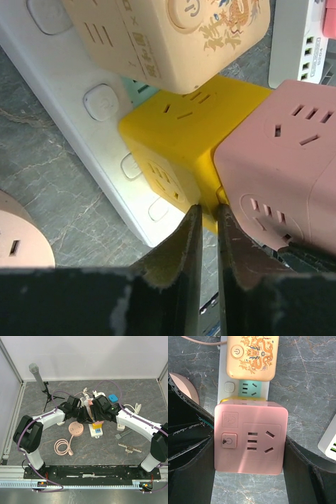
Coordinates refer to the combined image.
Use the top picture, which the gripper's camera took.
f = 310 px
- Would a move to the left bring the gripper in line with the pink cube plug at 325,170?
- no
- Horizontal alignment with the yellow cube socket at 180,142 requires moving which way, left or right?
- left
